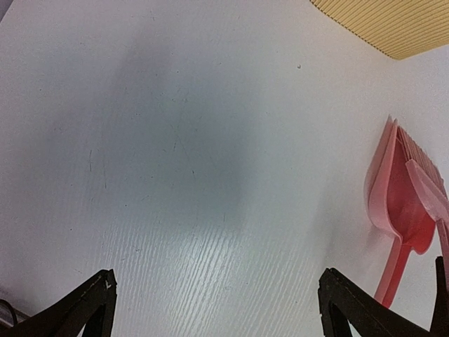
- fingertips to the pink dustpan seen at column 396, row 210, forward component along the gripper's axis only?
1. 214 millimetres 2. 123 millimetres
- 2
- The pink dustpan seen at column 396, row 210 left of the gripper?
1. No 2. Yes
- 1
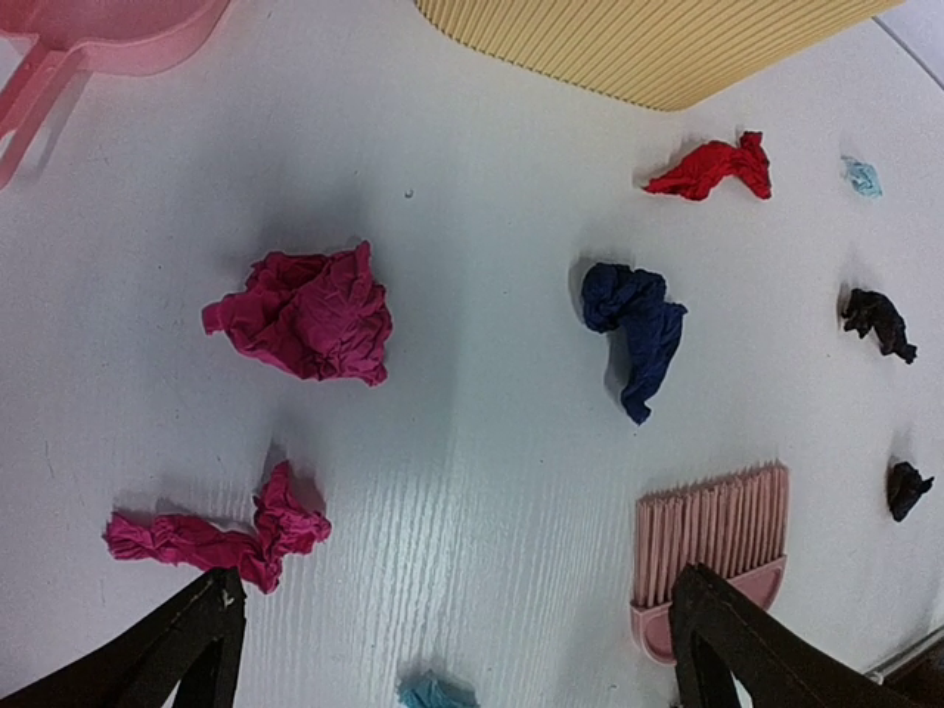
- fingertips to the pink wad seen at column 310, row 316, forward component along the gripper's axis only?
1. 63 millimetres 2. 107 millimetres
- 2
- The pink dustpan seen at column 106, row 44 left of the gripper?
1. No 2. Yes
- 2
